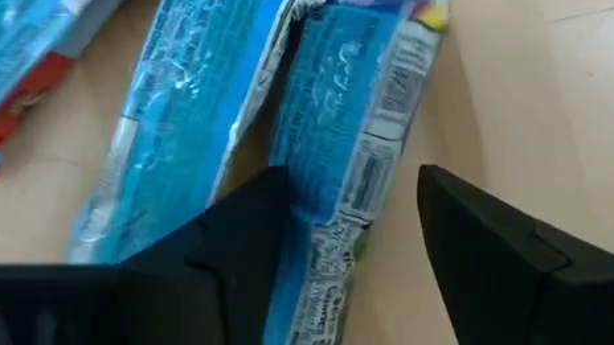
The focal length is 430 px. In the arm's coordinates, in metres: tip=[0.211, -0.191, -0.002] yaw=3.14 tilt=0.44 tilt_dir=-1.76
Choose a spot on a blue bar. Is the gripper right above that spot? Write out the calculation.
Blue bar: at (359, 122)
Where the gripper would land: (353, 187)
Error right in the image ≈ -0.001 m
Error up in the image ≈ 0.016 m
Image right, in the arm's axes = (cos(yaw), sin(yaw)) = (cos(3.14), sin(3.14)) = (-1.000, 0.002)
Image up, in the arm's axes = (-sin(yaw), cos(yaw)) = (-0.002, -1.000)
Move = error right * image right + error up * image up = -0.001 * (-1.000, 0.002) + 0.016 * (-0.002, -1.000) = (0.001, -0.016) m
New position = tip + move = (0.211, -0.191) + (0.001, -0.016) = (0.212, -0.207) m
Length of the move = sqrt(0.001^2 + (-0.016)^2) = 0.016 m
Lined up (within 0.02 m)? 0.016 < 0.02, so yes
